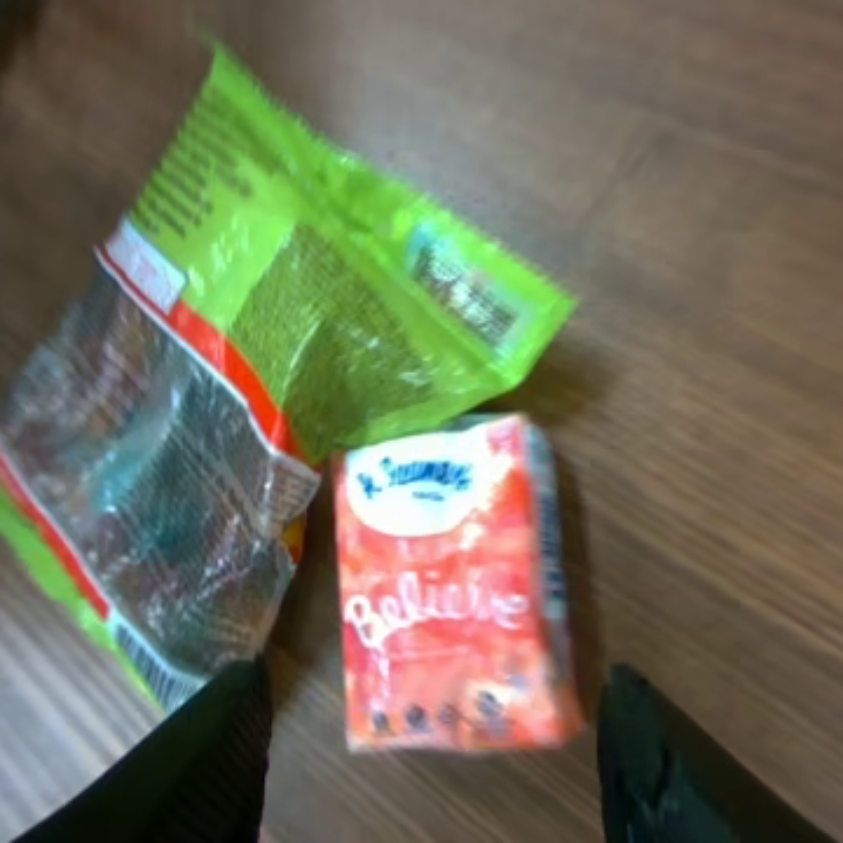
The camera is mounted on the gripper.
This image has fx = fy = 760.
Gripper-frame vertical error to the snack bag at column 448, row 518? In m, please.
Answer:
It's 0.023 meters down in the gripper's frame.
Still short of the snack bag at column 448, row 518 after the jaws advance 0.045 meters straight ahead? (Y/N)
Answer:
Y
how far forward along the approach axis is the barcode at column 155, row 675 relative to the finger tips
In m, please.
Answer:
Close to 0.080 meters.
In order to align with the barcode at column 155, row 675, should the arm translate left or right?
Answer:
Left, that's it.
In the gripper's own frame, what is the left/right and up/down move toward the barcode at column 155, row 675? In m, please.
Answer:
Move 0.073 meters left and 0.072 meters down.
